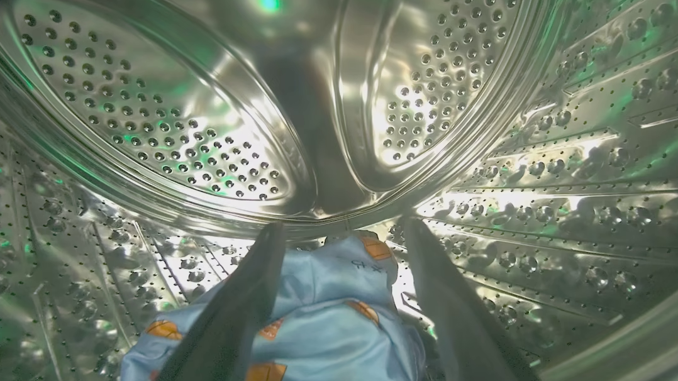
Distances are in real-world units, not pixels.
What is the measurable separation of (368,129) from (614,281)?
0.225 m

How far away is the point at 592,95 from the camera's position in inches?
8.52

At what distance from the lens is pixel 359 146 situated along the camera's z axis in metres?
0.317

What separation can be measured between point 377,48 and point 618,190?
0.216 m

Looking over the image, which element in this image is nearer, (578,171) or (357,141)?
(578,171)

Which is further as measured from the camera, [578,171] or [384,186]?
[384,186]

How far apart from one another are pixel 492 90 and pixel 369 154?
0.134m

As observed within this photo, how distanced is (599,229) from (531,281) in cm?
5.9

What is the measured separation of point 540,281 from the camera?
0.220 meters

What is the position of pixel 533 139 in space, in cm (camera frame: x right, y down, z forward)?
(17.0, -4.4, 26.0)

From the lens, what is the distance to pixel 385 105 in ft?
0.999

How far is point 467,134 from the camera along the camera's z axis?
305mm

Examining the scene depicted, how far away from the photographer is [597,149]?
211 millimetres

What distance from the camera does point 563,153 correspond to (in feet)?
0.771

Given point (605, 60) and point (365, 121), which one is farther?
point (365, 121)

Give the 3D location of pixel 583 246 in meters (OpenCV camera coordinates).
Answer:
(0.169, 0.039, 0.205)

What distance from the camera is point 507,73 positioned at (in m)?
0.269

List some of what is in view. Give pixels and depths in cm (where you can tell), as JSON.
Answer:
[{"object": "steel drum", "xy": [580, 175], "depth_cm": 22.1}, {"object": "blue garment", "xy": [329, 325]}]
